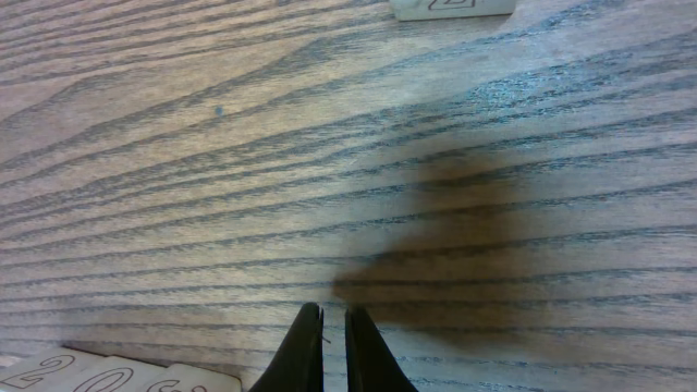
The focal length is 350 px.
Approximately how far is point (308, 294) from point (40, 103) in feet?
0.45

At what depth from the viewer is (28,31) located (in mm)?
145

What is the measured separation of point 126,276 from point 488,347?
0.426 ft

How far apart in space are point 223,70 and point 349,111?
4.6 centimetres

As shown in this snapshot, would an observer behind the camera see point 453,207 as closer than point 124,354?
Yes

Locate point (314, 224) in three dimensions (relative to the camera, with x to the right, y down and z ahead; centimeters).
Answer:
(-1.0, 1.0, 11.0)

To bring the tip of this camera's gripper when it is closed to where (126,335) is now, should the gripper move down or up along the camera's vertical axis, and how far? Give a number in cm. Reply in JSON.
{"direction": "down", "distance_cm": 2.1}

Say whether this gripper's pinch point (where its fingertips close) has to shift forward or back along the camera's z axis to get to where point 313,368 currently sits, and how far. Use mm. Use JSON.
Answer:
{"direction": "back", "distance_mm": 31}

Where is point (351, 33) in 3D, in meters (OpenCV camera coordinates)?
(0.002, -0.047, 0.104)

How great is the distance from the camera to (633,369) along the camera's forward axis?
8.6 centimetres

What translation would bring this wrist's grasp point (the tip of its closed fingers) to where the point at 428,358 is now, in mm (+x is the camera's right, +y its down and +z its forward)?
(24, 13, 7)

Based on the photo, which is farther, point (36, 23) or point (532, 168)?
point (36, 23)

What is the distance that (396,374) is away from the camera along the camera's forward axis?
62mm

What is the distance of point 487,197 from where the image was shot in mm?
95

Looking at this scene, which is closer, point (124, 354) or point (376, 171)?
point (376, 171)

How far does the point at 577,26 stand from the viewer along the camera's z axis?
86 millimetres

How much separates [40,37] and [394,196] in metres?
0.16

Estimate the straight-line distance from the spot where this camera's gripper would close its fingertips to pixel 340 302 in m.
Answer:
0.01

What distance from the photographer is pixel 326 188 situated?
0.11m

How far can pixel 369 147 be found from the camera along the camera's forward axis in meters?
0.10

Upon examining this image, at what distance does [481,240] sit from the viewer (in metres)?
0.10

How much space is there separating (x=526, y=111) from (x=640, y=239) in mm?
41

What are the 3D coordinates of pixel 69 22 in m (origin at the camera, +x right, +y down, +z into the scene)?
(-0.108, -0.067, 0.137)

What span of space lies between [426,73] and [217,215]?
0.266ft

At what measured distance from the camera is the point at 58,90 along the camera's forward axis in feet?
0.46
